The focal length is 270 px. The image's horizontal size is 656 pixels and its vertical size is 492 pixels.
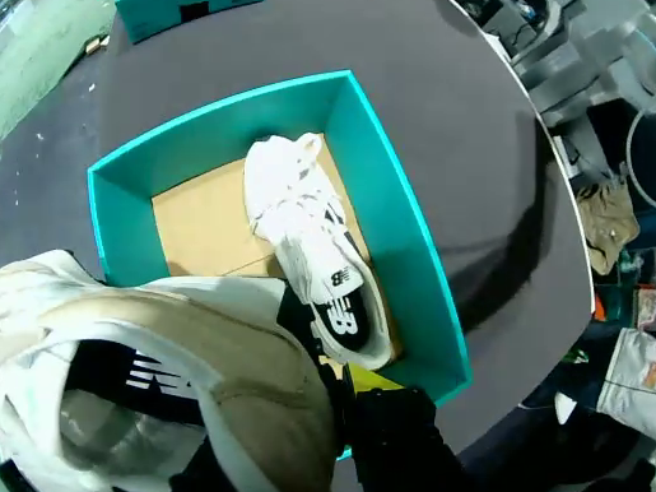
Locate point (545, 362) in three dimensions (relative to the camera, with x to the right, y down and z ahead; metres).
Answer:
(0.510, 0.262, 0.432)

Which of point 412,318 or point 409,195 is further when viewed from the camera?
point 412,318

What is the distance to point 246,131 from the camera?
291 mm

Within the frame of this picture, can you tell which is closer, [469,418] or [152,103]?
[152,103]

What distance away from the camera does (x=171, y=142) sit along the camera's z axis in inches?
9.18

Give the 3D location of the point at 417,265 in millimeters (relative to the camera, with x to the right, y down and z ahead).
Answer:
(92, 20, 268)

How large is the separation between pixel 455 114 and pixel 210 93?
1.446 ft

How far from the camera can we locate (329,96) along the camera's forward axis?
0.925 ft

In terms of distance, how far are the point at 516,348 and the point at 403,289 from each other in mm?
337

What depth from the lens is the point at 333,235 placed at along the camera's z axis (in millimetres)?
270

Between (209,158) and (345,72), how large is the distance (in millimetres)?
196

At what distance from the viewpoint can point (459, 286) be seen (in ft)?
1.305

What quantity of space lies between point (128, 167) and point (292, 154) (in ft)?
0.623

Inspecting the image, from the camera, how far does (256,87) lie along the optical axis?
0.372 meters

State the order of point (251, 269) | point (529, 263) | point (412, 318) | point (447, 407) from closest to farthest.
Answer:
1. point (412, 318)
2. point (251, 269)
3. point (447, 407)
4. point (529, 263)

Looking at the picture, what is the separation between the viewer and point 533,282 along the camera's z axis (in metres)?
0.435

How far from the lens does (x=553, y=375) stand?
1.382m

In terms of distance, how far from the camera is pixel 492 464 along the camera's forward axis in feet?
4.014

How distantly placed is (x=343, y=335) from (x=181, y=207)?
0.272 meters

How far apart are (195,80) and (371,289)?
0.431 meters

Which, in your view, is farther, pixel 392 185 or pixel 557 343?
pixel 557 343

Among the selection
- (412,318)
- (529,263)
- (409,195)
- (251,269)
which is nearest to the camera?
(409,195)

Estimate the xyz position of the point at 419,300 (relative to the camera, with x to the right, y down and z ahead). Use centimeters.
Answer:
(10.2, 6.0, 28.5)
